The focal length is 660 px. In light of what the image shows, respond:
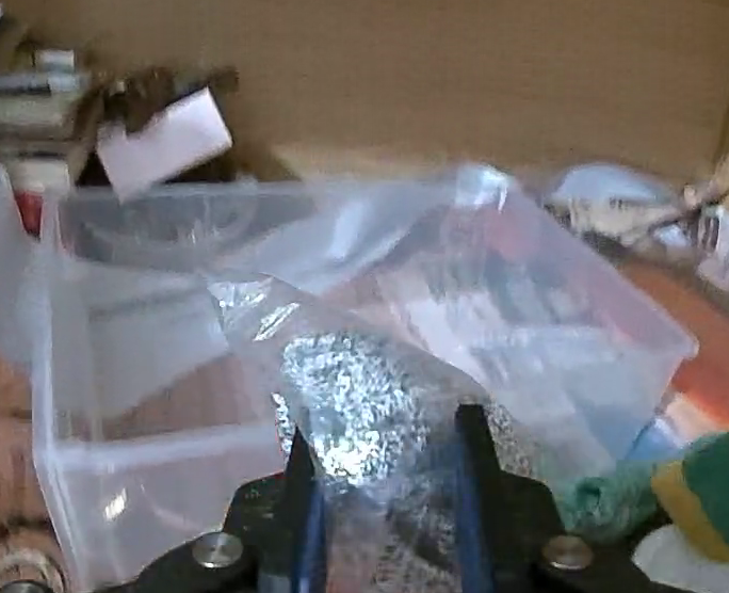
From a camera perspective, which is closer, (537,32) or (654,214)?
(537,32)

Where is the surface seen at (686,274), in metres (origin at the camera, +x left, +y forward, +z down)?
(-0.254, 0.472, -0.015)

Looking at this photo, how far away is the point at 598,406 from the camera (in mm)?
252

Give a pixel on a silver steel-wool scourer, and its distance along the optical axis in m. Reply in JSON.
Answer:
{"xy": [374, 426], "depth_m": 0.129}

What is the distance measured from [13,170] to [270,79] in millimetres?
185

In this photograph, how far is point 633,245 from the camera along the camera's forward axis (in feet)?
1.701

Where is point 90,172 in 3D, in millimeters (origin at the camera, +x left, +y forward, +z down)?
(153, 336, -67)

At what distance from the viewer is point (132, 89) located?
34.9 centimetres

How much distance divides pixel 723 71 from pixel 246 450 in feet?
1.698

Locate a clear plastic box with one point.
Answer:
[140, 480]

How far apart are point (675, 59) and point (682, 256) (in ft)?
0.545

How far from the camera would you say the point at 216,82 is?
0.368 meters

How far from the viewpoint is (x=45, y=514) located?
0.750 feet

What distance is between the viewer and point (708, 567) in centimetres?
16.0

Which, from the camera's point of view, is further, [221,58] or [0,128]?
[221,58]

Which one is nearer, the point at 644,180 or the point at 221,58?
the point at 221,58

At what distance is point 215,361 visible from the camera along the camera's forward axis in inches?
12.43

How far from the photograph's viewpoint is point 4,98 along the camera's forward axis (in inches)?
10.52

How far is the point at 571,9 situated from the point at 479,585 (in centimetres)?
45.0
